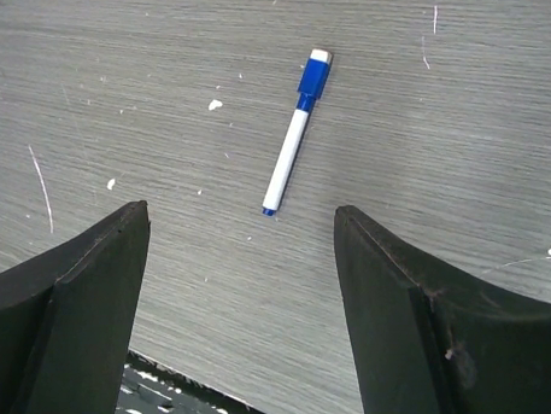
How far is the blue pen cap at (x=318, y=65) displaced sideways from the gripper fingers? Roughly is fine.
Looks like 5 cm right.
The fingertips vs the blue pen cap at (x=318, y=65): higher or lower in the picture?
In the picture, the fingertips appear lower than the blue pen cap at (x=318, y=65).
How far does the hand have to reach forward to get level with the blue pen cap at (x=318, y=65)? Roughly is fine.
Around 15 cm to go.
